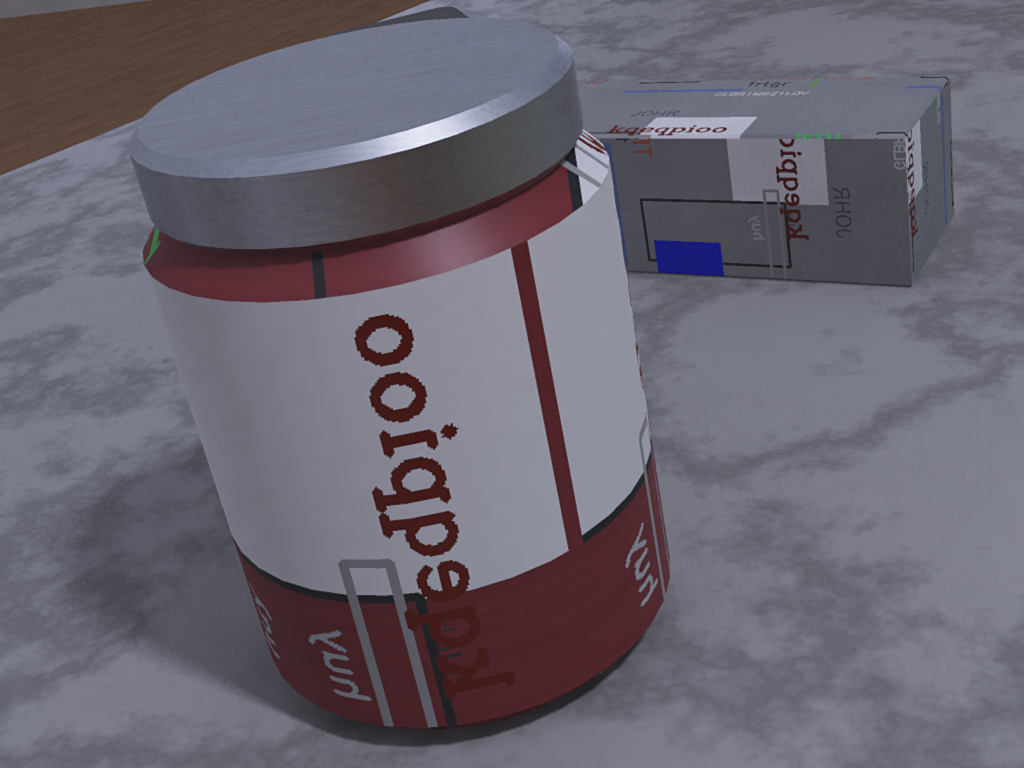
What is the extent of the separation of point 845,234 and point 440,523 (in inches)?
7.29

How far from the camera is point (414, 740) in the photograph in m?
0.24

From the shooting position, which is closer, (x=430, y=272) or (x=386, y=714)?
(x=430, y=272)

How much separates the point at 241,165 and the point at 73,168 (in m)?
0.43

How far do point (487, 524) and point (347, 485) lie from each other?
23 millimetres

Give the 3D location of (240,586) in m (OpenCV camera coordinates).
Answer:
(-0.057, 0.043, 0.296)

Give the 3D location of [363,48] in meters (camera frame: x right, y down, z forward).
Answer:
(-0.026, -0.058, 0.243)

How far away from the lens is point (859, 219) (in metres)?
0.36

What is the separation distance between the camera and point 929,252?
375 mm

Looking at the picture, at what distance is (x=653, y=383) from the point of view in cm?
34.2

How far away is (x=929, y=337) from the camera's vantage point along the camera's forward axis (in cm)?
33.8

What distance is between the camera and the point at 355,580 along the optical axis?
225mm

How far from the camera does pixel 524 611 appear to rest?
0.23 meters

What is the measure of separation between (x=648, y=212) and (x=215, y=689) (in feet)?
0.61

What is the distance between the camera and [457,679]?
0.763ft

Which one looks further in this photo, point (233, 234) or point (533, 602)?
point (533, 602)

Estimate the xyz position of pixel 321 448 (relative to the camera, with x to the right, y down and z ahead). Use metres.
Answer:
(-0.029, 0.010, 0.214)

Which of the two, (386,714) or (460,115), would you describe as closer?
(460,115)

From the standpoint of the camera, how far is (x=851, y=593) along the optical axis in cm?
25.9

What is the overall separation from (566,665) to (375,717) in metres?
0.03

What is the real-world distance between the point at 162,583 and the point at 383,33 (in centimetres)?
12.9
